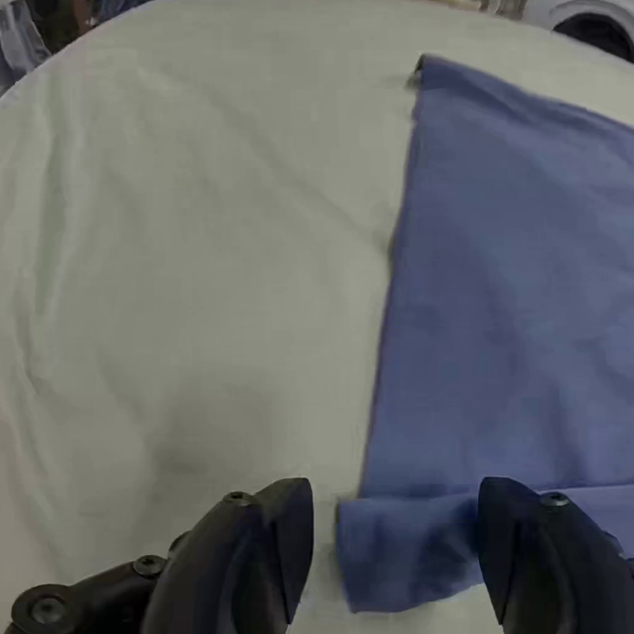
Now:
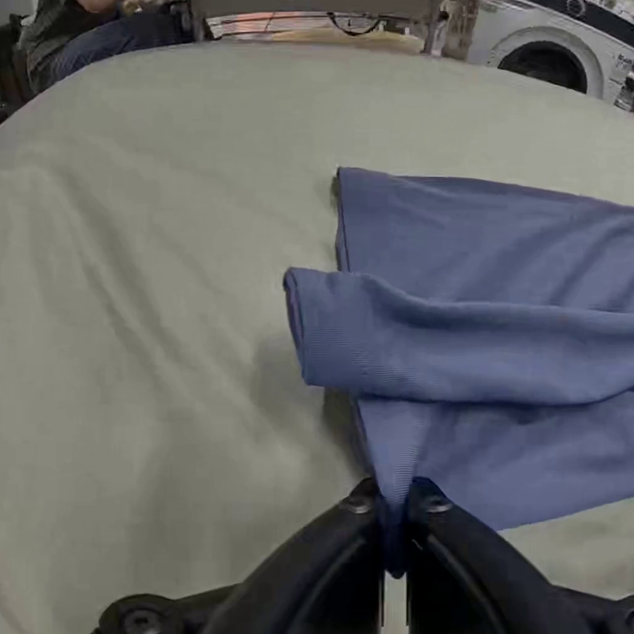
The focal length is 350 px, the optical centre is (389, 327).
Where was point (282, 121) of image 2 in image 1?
[359, 39]
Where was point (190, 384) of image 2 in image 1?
[288, 183]
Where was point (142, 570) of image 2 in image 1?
[213, 319]
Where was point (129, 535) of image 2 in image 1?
[208, 289]
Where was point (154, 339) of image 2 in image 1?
[256, 157]
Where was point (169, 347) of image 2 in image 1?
[270, 161]
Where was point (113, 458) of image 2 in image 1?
[206, 232]
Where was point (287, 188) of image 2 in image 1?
[369, 79]
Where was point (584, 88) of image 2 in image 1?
out of view
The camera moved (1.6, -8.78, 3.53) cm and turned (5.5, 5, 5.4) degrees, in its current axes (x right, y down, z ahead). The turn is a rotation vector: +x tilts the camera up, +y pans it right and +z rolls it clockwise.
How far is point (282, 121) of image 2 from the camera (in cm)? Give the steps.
Same point in image 1: (359, 39)
Lens distortion: too large to triangulate
Depth by eye ≈ 31.4 cm
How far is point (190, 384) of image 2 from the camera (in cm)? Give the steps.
Same point in image 1: (288, 183)
Lens distortion: too large to triangulate
Depth by eye ≈ 15.5 cm
